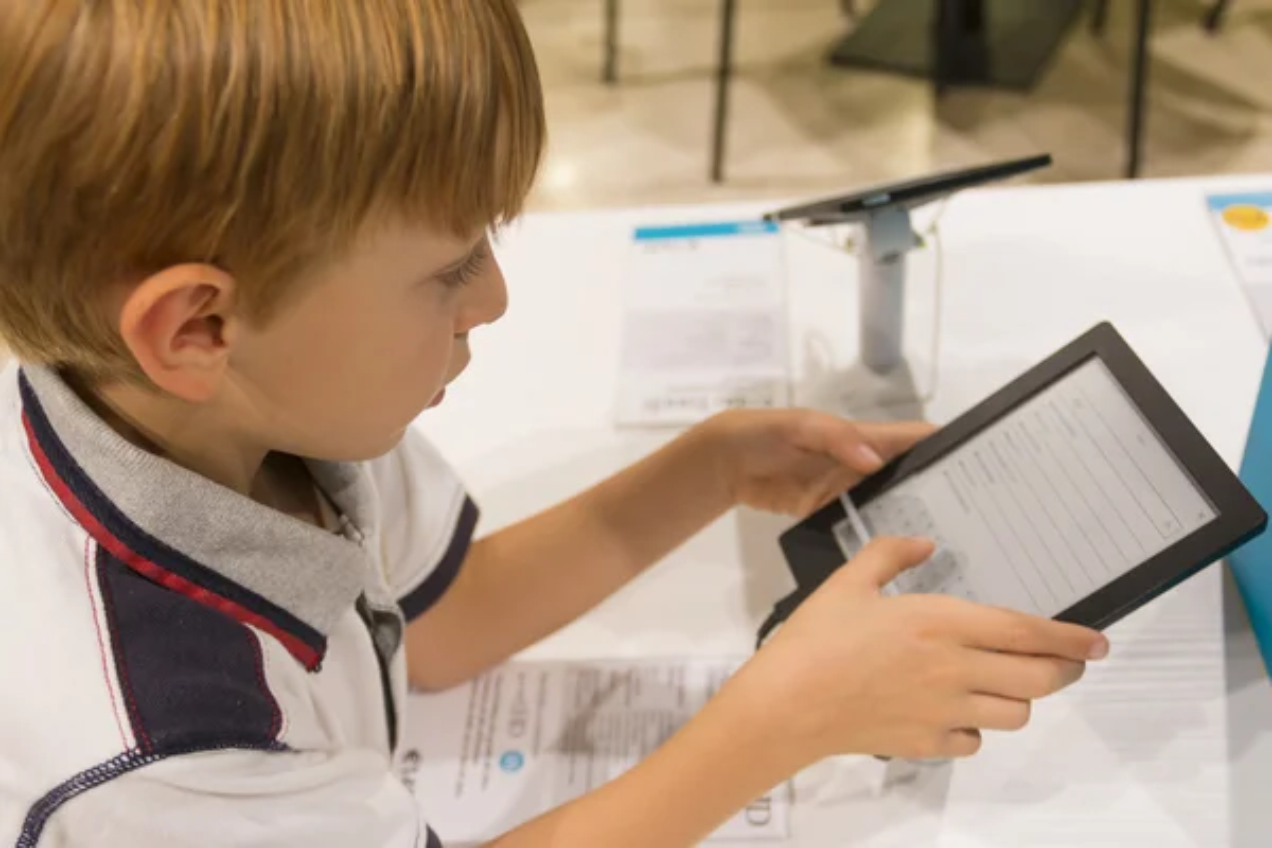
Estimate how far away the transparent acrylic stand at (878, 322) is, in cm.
92.5
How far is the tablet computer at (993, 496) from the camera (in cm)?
65.4
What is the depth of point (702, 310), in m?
0.987
